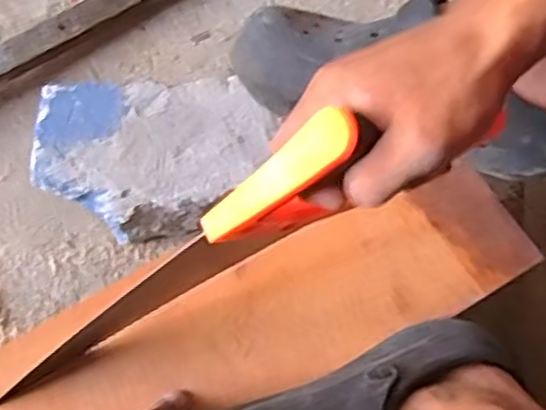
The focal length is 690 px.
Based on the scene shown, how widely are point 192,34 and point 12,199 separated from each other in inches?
9.22

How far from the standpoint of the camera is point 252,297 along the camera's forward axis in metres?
0.51

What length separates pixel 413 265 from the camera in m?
0.54

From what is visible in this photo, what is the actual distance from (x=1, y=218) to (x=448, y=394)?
0.39 m

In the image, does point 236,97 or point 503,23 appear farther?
point 236,97

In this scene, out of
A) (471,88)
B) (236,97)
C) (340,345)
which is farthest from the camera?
(236,97)

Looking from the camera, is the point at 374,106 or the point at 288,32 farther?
the point at 288,32

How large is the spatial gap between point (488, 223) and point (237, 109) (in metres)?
0.22

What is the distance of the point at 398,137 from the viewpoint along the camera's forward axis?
1.028ft

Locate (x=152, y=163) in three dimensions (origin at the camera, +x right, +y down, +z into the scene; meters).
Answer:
(-0.097, -0.034, 0.542)

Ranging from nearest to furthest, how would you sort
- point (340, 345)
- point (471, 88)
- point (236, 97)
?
point (471, 88), point (340, 345), point (236, 97)

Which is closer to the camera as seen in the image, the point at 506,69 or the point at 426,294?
the point at 506,69

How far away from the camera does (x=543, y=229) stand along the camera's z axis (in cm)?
65.1

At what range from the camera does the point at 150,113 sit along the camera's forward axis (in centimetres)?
55.2

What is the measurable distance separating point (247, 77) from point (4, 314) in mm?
284

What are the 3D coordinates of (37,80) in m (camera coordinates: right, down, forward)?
(-0.222, -0.117, 0.622)

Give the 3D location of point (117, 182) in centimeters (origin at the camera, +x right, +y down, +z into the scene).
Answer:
(-12.3, -1.8, 53.4)

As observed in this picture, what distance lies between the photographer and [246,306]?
20.19 inches

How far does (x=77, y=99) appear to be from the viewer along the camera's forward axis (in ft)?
1.77

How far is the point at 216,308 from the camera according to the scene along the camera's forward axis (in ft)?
1.67

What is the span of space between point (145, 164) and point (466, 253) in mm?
256

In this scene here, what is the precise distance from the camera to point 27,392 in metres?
0.47

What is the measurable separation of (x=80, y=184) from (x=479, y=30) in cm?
32.8
